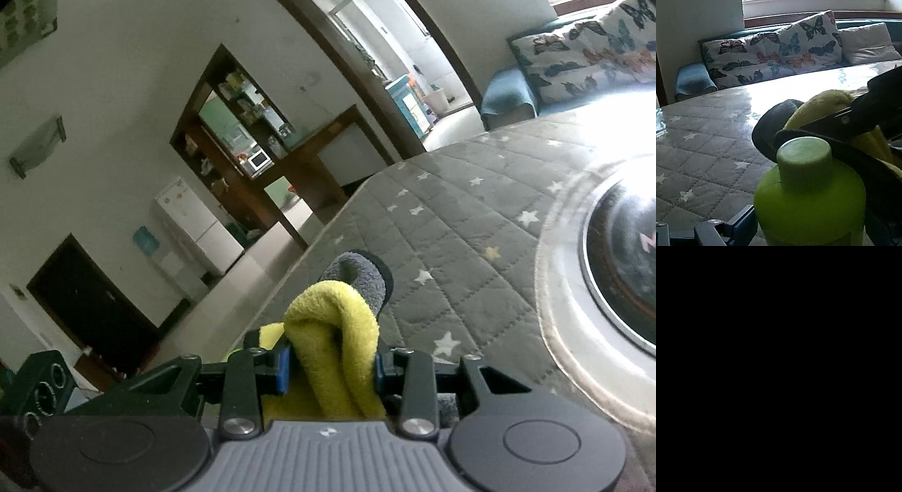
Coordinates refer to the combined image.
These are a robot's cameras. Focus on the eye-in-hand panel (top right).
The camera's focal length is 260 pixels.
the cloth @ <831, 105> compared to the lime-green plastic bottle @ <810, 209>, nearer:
The lime-green plastic bottle
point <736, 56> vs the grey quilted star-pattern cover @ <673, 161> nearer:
The grey quilted star-pattern cover @ <673, 161>
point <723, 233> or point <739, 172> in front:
Point <723, 233>
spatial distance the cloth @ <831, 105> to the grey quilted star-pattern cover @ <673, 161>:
28.4 centimetres
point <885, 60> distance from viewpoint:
194.6 centimetres
